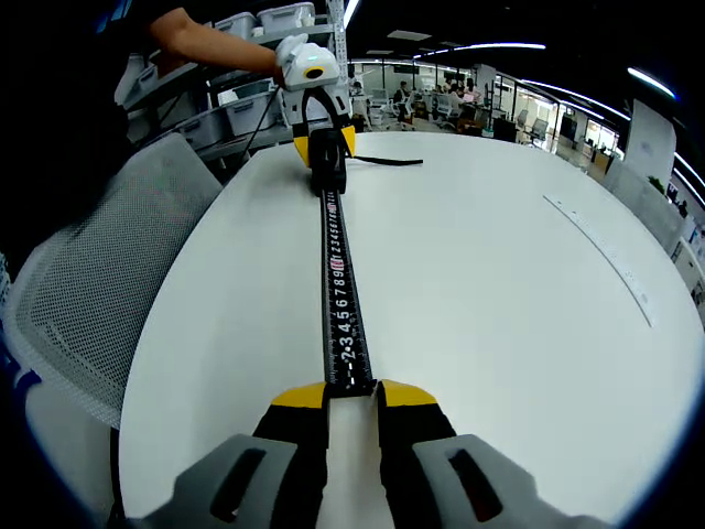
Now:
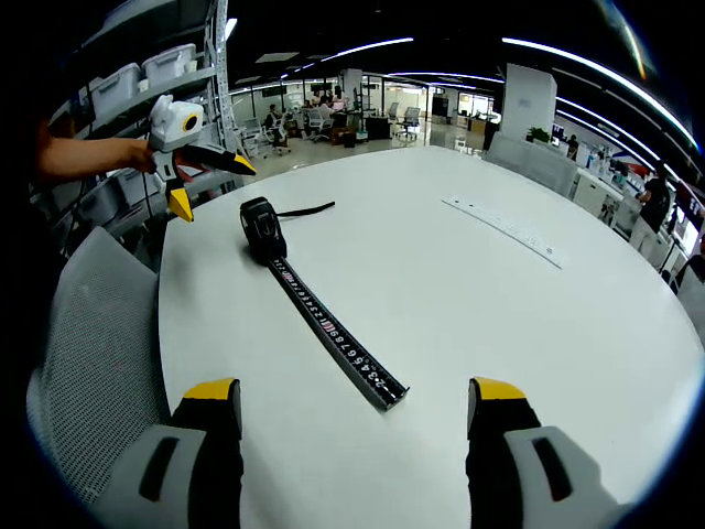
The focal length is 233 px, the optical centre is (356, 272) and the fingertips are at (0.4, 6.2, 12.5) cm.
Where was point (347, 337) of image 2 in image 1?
[349, 284]
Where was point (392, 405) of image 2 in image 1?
[342, 393]
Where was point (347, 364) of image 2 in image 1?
[326, 312]
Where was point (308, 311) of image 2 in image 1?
[327, 242]
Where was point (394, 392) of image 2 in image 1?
[357, 377]
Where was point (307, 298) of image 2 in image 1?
[337, 231]
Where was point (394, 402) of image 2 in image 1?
[347, 392]
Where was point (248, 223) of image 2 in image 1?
[311, 145]
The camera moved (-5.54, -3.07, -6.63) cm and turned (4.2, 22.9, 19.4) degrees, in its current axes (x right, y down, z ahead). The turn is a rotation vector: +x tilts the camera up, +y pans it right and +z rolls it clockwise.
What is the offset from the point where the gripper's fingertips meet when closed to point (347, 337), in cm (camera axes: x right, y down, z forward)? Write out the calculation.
Match in image 1: (349, 284)
Lens distortion: small
Corrected for the turn = (349, 284) rotated by (-4.2, -22.9, -19.4) degrees = (259, 322)
Parallax in x = 259 - 347 = -88 px
Pixels from centre = 259 - 356 = -97 px
Depth = (focal length · move right - pixels from centre · move ahead) / parallax = (233 · (-5.54) - (-97) · (-6.63)) / (-88) = (-1290.82 - 643.11) / (-88) = -1933.93 / (-88) = 22.0 cm
Right of the camera ≈ -0.9 cm
Down from the camera ≈ 6.3 cm
Offset = (right, down, depth) - fingertips = (-0.9, 6.3, 22.0) - (0.4, 6.2, 12.5) = (-1.3, 0.1, 9.5) cm
Between the fingers? no
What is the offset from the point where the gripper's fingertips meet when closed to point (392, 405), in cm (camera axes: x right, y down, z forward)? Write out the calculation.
Match in image 1: (342, 393)
Lens distortion: large, but it mostly cancels out here
Corrected for the turn = (342, 393) rotated by (-4.2, -22.9, -19.4) degrees = (292, 440)
Parallax in x = 292 - 392 = -100 px
Pixels from centre = 292 - 356 = -64 px
Depth = (focal length · move right - pixels from centre · move ahead) / parallax = (233 · (-5.54) - (-64) · (-6.63)) / (-100) = (-1290.82 - 424.32) / (-100) = -1715.14 / (-100) = 17.2 cm
Right of the camera ≈ 3.0 cm
Down from the camera ≈ 11.2 cm
Offset = (right, down, depth) - fingertips = (3.0, 11.2, 17.2) - (0.4, 6.2, 12.5) = (2.6, 5.0, 4.7) cm
Between the fingers? no
